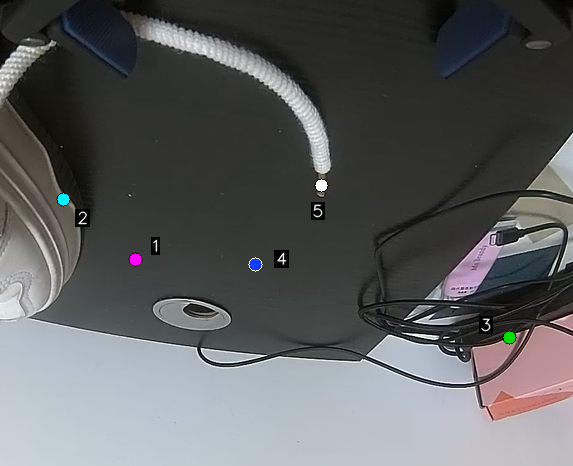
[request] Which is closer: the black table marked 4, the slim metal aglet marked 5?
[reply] the slim metal aglet
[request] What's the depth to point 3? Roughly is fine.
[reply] about 0.36 m
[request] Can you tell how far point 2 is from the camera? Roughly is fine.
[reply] about 0.20 m
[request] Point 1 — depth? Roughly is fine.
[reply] about 0.28 m
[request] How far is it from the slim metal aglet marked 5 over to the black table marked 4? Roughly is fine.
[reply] about 0.08 m
